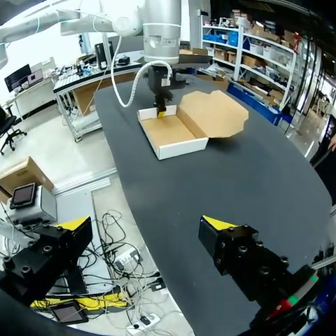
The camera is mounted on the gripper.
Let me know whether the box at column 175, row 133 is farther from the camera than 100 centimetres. Nope
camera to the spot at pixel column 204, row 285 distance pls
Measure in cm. Depth: 19.7 centimetres.
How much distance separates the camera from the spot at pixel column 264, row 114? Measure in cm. About 192.7 centimetres from the camera.
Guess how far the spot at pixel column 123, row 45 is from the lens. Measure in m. Close to 2.086 metres.
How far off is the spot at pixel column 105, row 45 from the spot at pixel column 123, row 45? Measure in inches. My estimate is 67.7 inches.
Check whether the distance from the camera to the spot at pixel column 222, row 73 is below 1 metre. Nope
